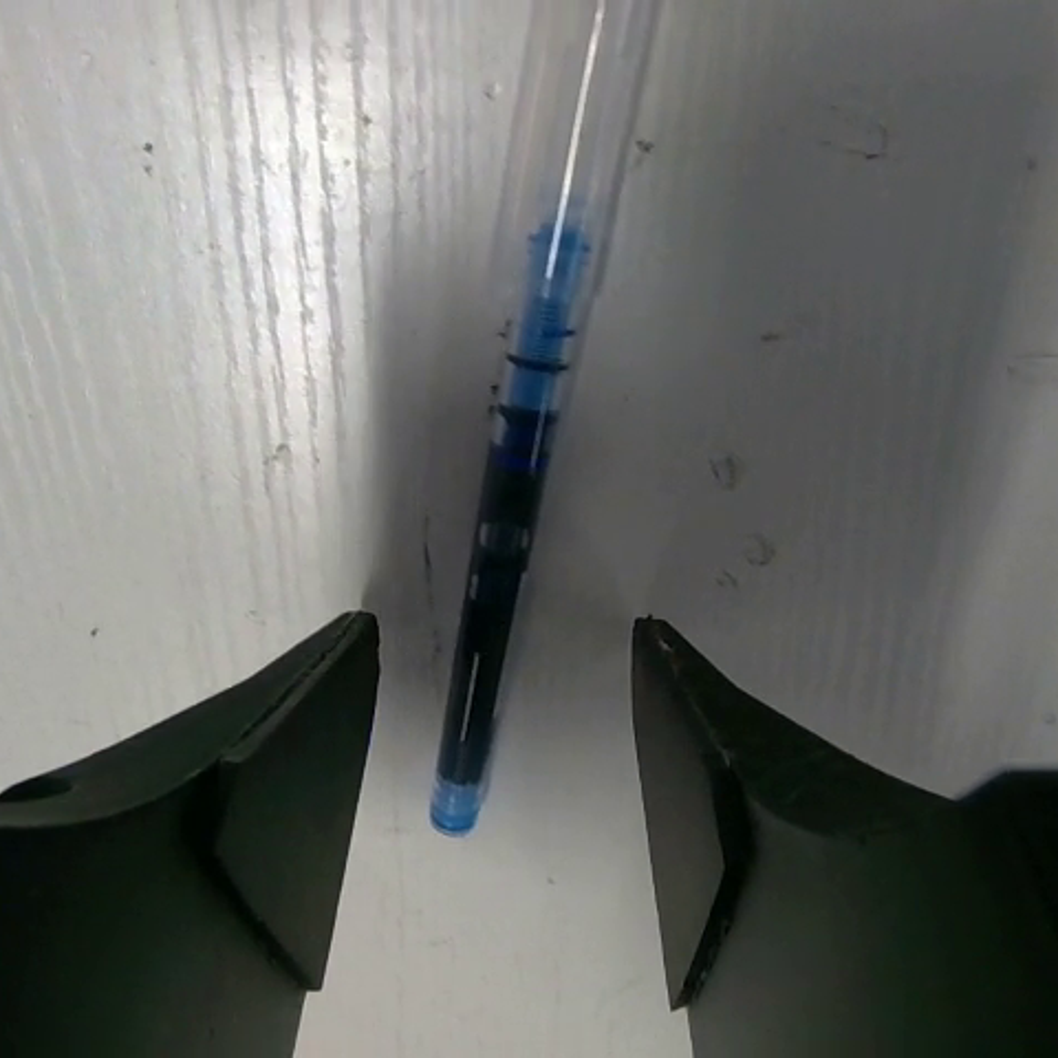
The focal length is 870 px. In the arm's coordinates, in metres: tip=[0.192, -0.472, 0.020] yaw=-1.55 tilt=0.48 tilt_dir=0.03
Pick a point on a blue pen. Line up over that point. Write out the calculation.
Blue pen: pixel (585, 56)
Spot straight below the gripper: (501, 634)
Error right in the image ≈ 0.013 m
Error up in the image ≈ 0.088 m
Image right, in the arm's axes = (cos(yaw), sin(yaw)) = (cos(-1.55), sin(-1.55)) = (0.021, -1.000)
Image up, in the arm's axes = (-sin(yaw), cos(yaw)) = (1.000, 0.021)
Move = error right · image right + error up · image up = 0.013 · (0.021, -1.000) + 0.088 · (1.000, 0.021) = (0.088, -0.011) m
Target = tip + move = (0.192, -0.472) + (0.088, -0.011) = (0.280, -0.483) m
Length of the move = √(0.088² + (-0.011)²) = 0.089 m
Lined up before the move (within 0.02 m)? 0.089 ≥ 0.02, so no
